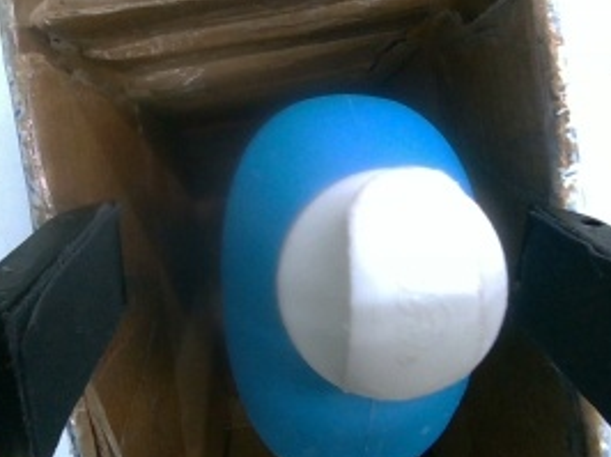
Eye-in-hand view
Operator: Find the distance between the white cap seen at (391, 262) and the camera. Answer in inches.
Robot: 2.5 in
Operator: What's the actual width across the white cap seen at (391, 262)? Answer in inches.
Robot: 1.2 in
